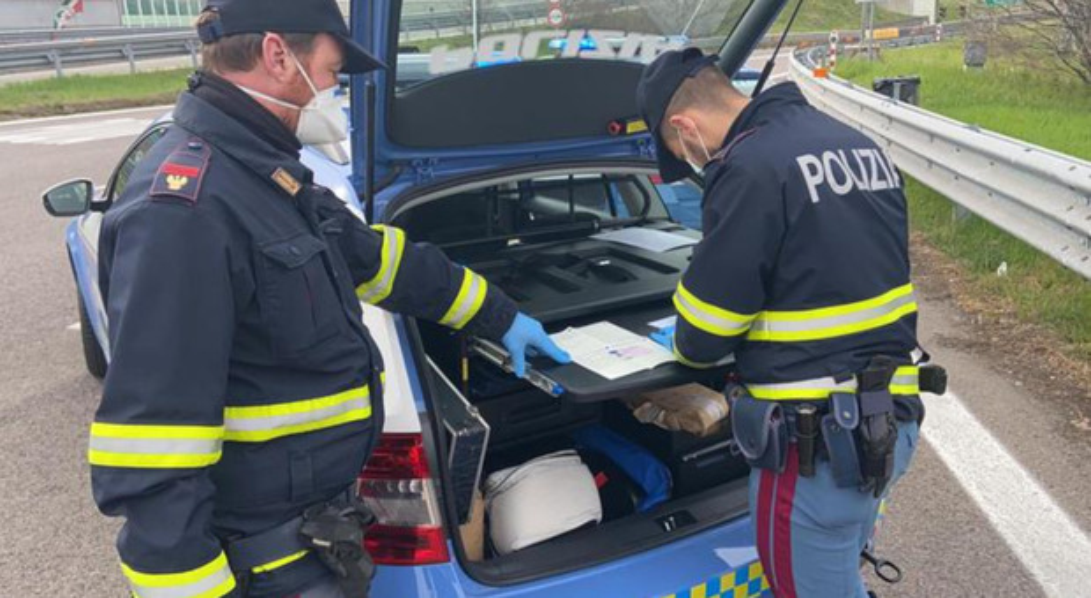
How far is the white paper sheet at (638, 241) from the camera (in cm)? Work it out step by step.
Endpoints: (597, 233), (693, 245)
Physical size ≈ 34.3 cm
Size in pixels = sqrt((693 - 597)^2 + (245 - 233)^2) = 97 px
Focal length ≈ 910 px
Depth = focal length * physical size / size in pixels = 910 * 34.3 / 97 = 321.8 cm
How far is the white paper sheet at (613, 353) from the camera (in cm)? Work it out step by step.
Endpoints: (552, 335), (675, 360)
Physical size ≈ 31.8 cm
Size in pixels = sqrt((675 - 552)^2 + (360 - 335)^2) = 126 px
Depth = focal length * physical size / size in pixels = 910 * 31.8 / 126 = 229.7 cm
